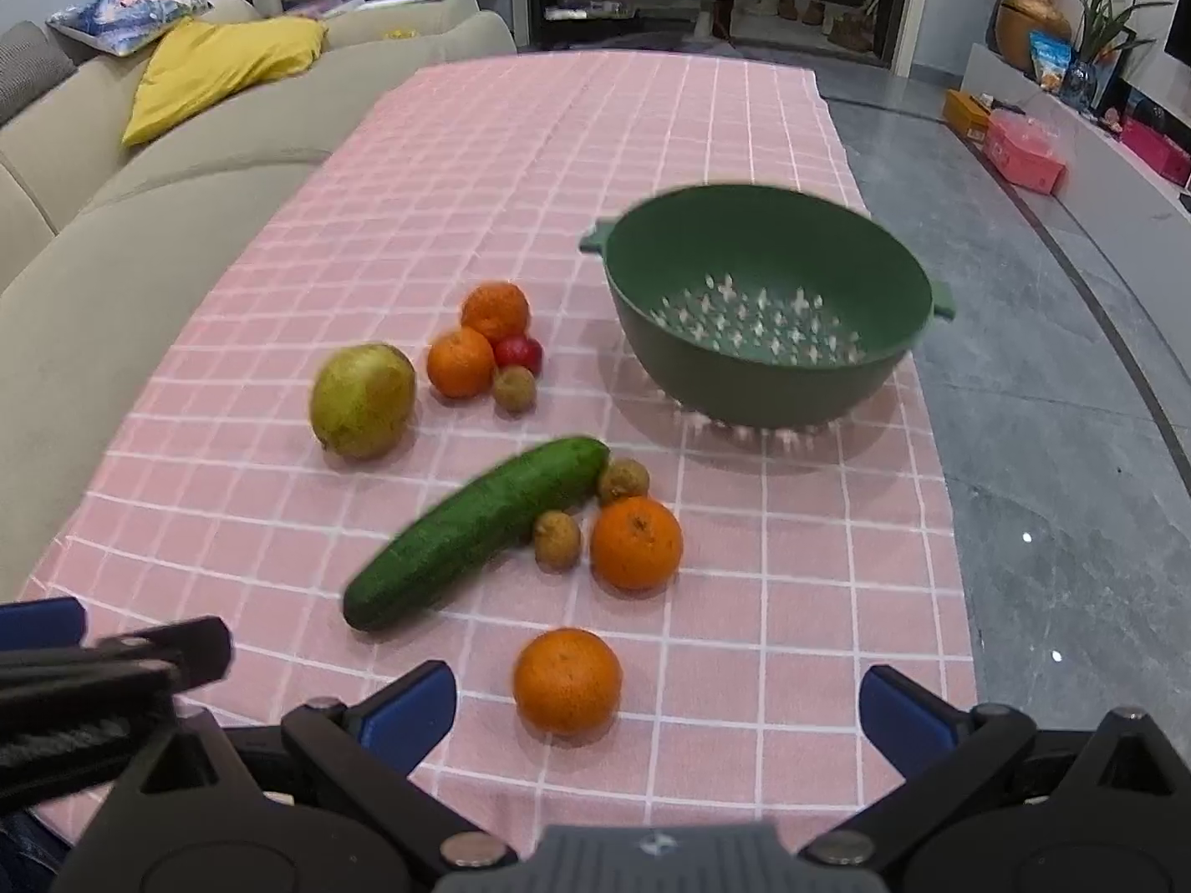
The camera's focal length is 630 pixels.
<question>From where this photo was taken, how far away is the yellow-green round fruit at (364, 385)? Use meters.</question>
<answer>approx. 0.305 meters</answer>
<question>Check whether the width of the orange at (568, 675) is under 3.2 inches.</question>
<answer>yes</answer>
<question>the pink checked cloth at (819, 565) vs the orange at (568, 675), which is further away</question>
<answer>the pink checked cloth</answer>
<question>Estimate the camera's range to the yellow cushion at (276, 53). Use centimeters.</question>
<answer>approx. 82.2 centimeters</answer>
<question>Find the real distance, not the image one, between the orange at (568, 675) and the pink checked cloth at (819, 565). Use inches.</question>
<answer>approx. 6.0 inches</answer>
